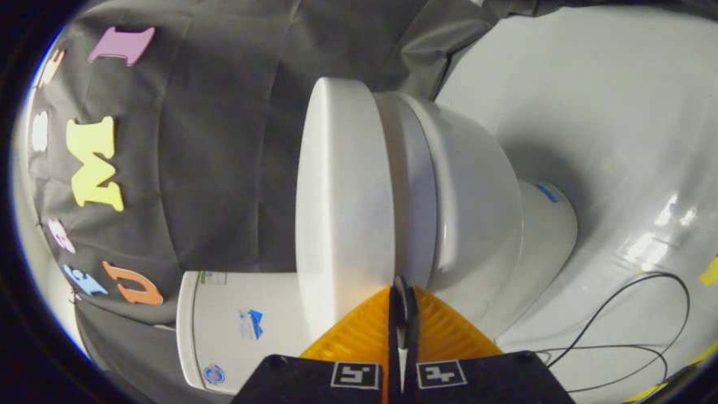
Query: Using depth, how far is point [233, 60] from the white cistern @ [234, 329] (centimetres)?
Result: 89.2 cm.
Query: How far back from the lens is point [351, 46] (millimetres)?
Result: 757 mm.
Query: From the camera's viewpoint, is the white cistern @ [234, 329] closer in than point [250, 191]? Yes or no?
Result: Yes.
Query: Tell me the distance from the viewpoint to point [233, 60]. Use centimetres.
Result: 68.8 cm.
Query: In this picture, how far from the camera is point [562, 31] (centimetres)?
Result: 32.8 cm.
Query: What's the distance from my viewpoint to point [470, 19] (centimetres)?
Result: 60.7 cm.
